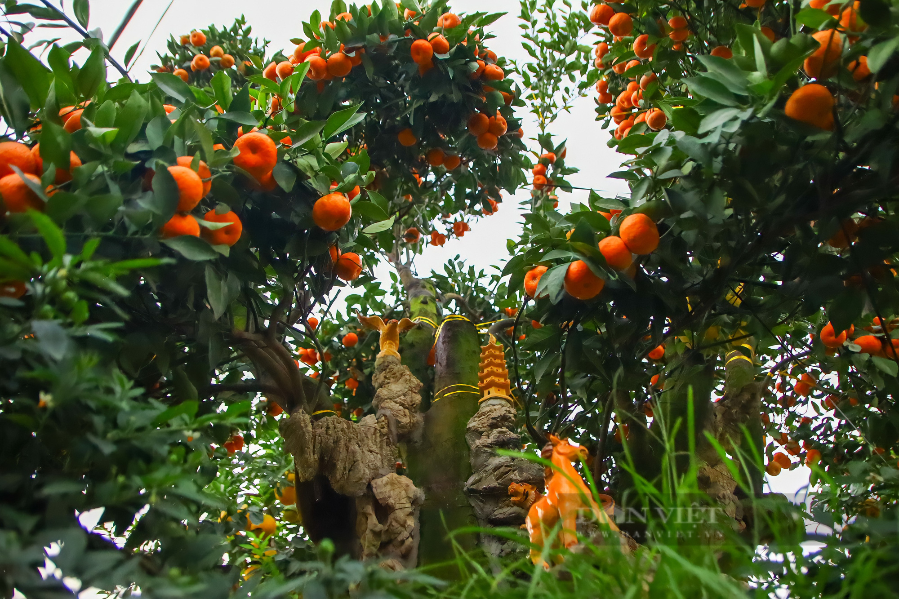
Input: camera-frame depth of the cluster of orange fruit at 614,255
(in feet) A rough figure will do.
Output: 4 ft
